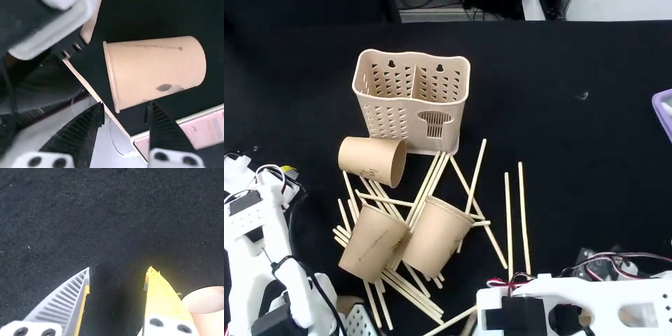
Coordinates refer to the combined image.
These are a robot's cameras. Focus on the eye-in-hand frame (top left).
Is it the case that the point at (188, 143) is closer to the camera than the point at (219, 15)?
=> Yes
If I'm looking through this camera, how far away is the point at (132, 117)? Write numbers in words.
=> Twenty-six centimetres
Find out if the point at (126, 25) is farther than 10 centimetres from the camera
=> Yes
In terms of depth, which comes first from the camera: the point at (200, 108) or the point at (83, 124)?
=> The point at (83, 124)
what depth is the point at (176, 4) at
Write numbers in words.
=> Seventeen centimetres
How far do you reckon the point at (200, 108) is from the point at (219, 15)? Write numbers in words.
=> Fourteen centimetres
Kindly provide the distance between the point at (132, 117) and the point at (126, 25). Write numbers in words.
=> Fifteen centimetres
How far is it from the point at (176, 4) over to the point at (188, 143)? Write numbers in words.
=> Fourteen centimetres
